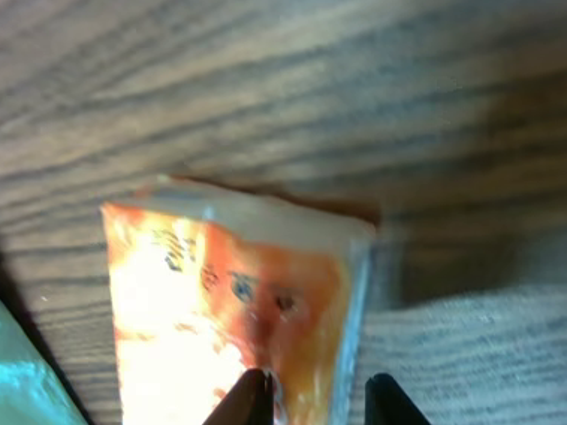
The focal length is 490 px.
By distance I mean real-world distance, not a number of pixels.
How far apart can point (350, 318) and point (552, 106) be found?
57 mm

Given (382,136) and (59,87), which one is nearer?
(382,136)

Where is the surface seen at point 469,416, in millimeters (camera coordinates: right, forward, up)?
(44, 112, -49)

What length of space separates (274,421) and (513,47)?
0.085 meters

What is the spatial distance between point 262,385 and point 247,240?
0.089 feet

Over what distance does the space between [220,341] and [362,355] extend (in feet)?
0.117

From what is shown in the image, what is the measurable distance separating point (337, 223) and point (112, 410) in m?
0.103

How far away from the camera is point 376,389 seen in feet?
0.268

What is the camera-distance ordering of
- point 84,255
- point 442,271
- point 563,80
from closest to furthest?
1. point 563,80
2. point 442,271
3. point 84,255

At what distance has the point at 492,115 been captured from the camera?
87mm

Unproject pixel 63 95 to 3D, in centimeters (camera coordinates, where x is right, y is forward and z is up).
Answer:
(-5.2, 11.9, 2.8)

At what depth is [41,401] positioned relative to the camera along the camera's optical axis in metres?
0.150

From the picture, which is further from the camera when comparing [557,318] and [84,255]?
[84,255]

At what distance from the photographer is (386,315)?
0.360ft

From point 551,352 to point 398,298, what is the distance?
3.4cm

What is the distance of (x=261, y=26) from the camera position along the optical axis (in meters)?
0.097

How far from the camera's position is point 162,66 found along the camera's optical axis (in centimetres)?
10.8

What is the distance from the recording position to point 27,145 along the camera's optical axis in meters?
0.129

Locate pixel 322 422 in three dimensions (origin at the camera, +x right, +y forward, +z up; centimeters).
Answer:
(0.9, 10.3, -4.5)

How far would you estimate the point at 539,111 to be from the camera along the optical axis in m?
0.084

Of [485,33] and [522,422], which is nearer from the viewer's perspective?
[485,33]

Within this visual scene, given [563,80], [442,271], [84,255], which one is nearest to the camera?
[563,80]

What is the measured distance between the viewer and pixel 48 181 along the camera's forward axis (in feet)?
0.429
